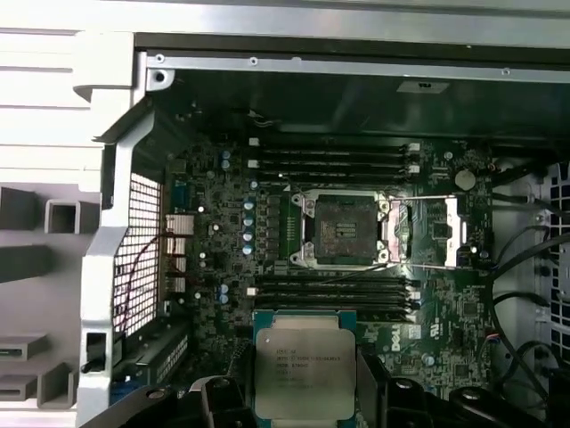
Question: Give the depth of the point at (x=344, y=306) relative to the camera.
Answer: 33 centimeters

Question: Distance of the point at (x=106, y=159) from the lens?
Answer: 20 centimeters

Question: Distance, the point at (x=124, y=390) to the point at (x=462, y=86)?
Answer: 28 centimeters

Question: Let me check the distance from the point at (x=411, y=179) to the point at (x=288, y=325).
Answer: 23 centimeters

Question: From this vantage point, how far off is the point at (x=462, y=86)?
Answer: 22 centimeters

